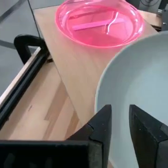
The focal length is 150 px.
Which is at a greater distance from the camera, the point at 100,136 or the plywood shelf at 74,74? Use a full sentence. Given the point at 100,136 and the plywood shelf at 74,74, the farther one from the lens is the plywood shelf at 74,74.
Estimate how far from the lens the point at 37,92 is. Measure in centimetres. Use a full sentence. Relative to the camera, the point at 37,92 sits at a depth of 37.3 centimeters.
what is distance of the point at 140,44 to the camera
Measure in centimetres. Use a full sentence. In this image, the depth of the point at 140,44 is roughly 18.7 centimeters.
